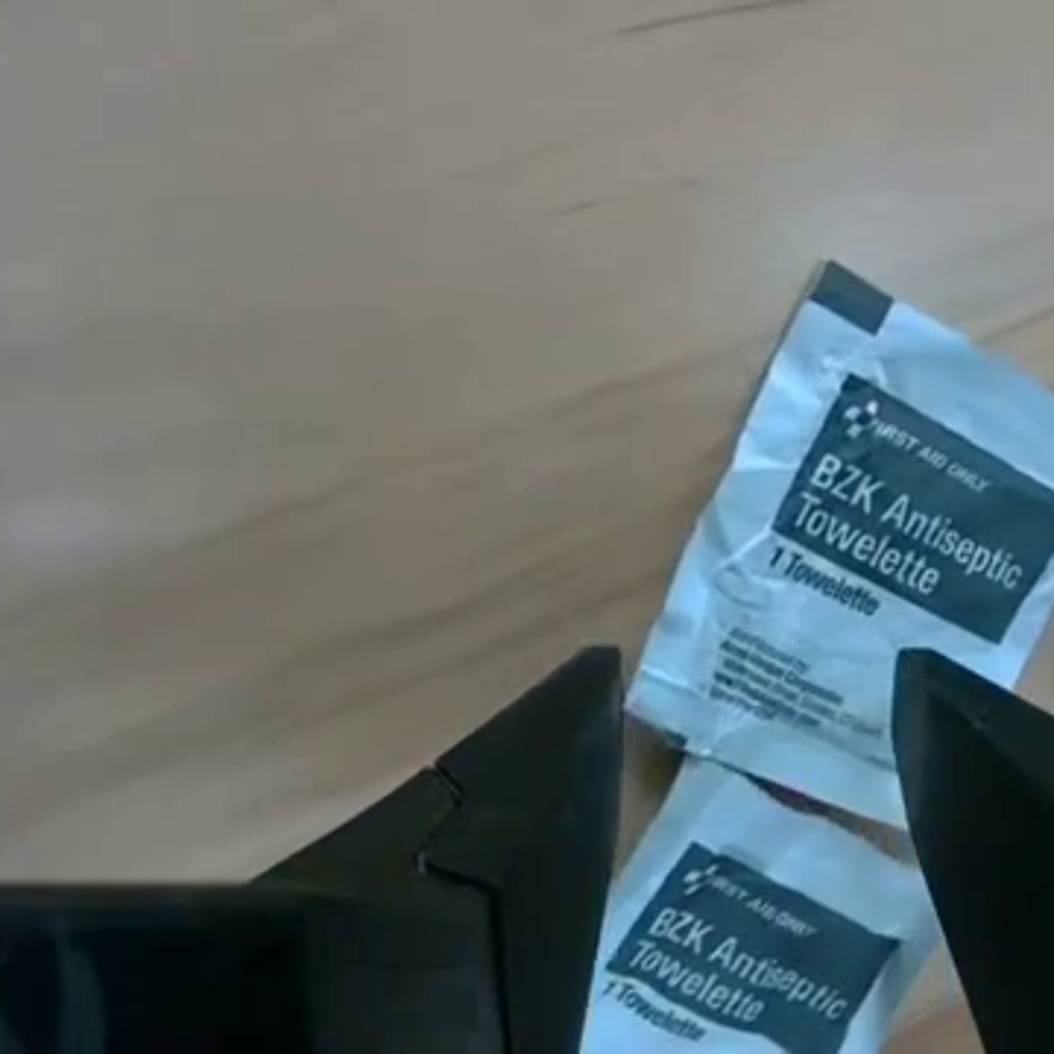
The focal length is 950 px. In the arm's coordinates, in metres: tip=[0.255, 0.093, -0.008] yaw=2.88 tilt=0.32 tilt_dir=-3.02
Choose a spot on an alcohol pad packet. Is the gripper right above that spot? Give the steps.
Alcohol pad packet: pixel (771, 926)
Spot straight below the gripper: (758, 703)
Gap right in the picture: about 0.001 m
Gap up in the picture: about -0.028 m
Picture right, in the arm's axes = (cos(yaw), sin(yaw)) = (cos(2.88), sin(2.88)) = (-0.966, 0.259)
Picture up, in the arm's axes = (-sin(yaw), cos(yaw)) = (-0.259, -0.966)
Move = gap right * picture right + gap up * picture up = 0.001 * (-0.966, 0.259) + (-0.028) * (-0.259, -0.966) = (0.006, 0.027) m
New position = tip + move = (0.255, 0.093) + (0.006, 0.027) = (0.261, 0.120) m
Length of the move = sqrt(0.006^2 + 0.027^2) = 0.028 m
Lined up (within 0.02 m)? 0.028 >= 0.02, so no
